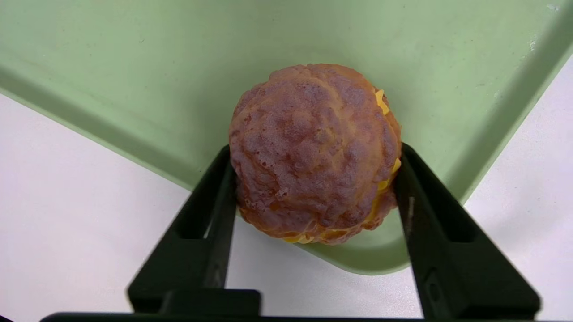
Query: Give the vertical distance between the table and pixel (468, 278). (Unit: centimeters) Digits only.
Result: 8.1
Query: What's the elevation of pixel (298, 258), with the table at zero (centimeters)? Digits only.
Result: 0.0
